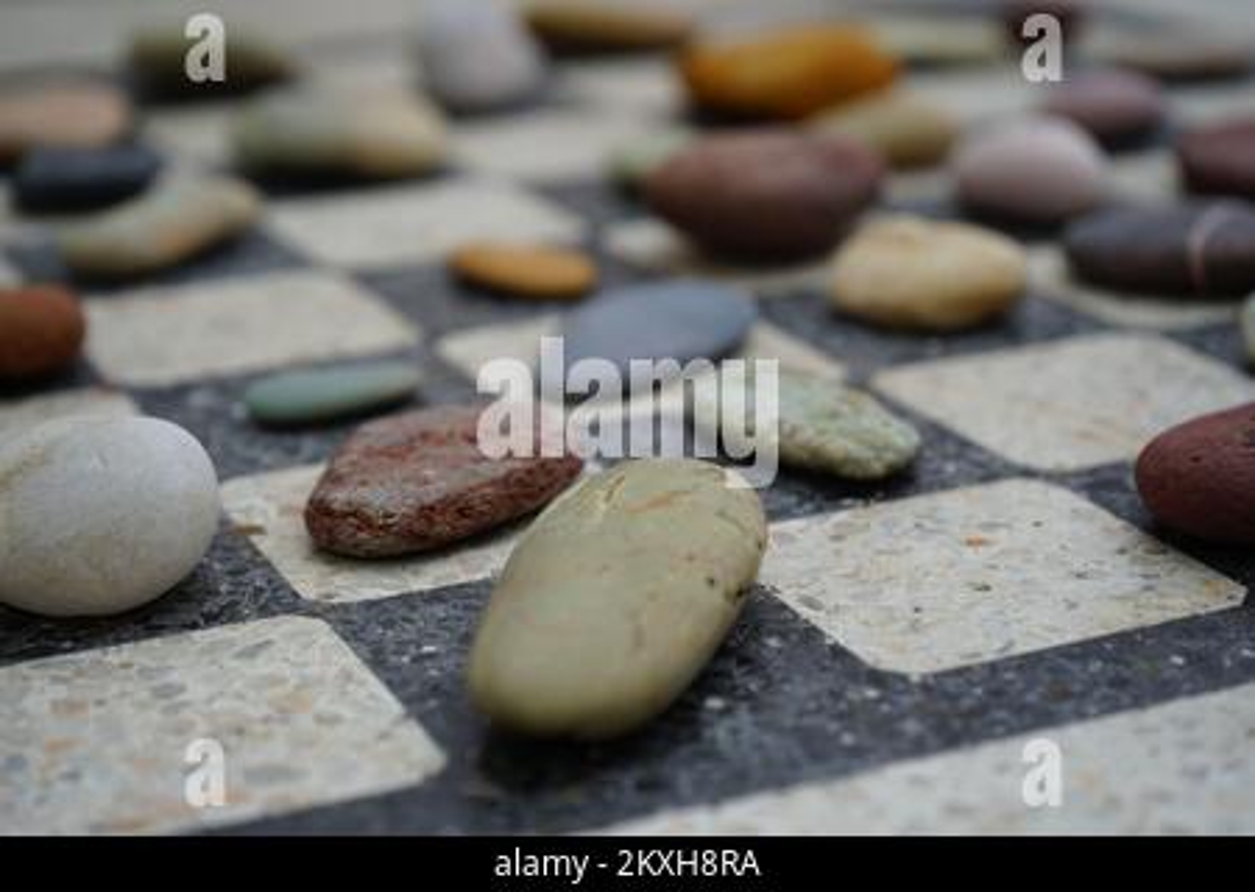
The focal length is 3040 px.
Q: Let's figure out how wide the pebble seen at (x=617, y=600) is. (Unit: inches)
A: 1.3 inches.
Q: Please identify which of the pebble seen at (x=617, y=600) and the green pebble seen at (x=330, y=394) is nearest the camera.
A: The pebble.
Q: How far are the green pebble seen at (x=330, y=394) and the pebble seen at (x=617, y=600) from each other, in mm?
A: 130 millimeters.
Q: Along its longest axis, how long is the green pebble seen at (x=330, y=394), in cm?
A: 3.1 centimeters.
